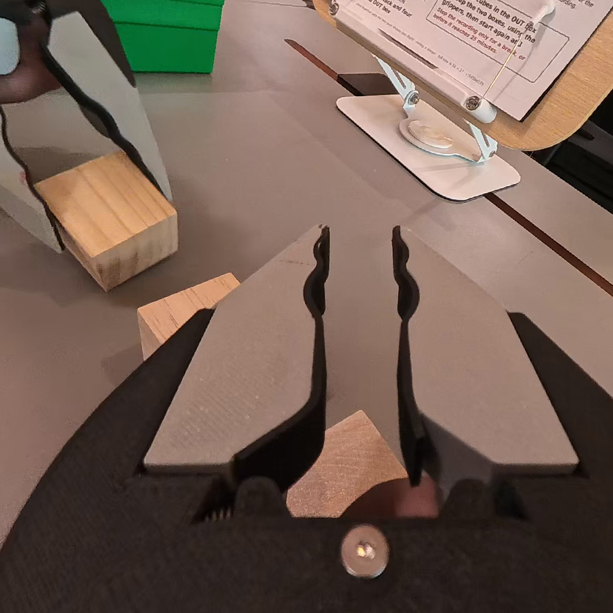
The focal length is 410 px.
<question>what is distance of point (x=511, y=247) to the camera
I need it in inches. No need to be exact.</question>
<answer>15</answer>
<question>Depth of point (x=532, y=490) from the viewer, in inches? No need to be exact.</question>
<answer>2</answer>
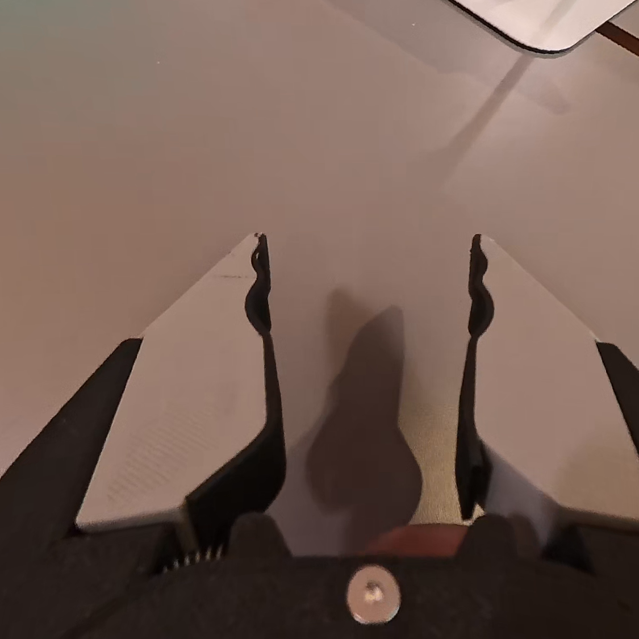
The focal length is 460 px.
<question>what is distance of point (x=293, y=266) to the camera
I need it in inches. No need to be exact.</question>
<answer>8</answer>
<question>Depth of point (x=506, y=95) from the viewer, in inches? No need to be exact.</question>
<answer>10</answer>
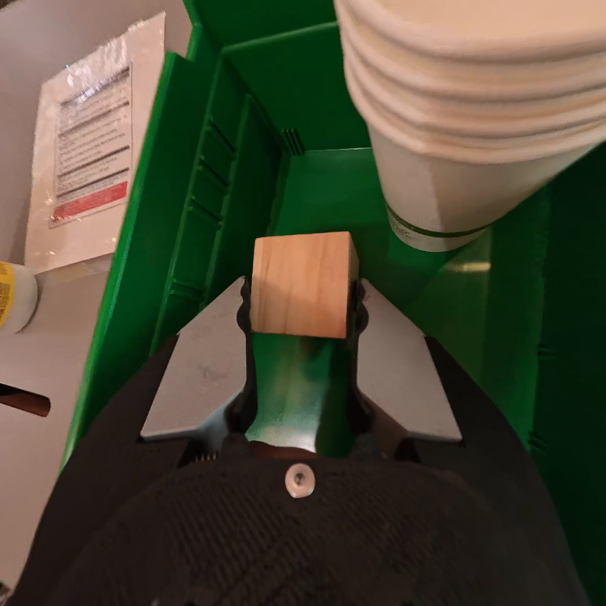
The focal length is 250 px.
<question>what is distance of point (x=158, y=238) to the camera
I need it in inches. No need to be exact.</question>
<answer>5</answer>
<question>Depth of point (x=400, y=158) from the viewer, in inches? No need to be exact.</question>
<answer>3</answer>
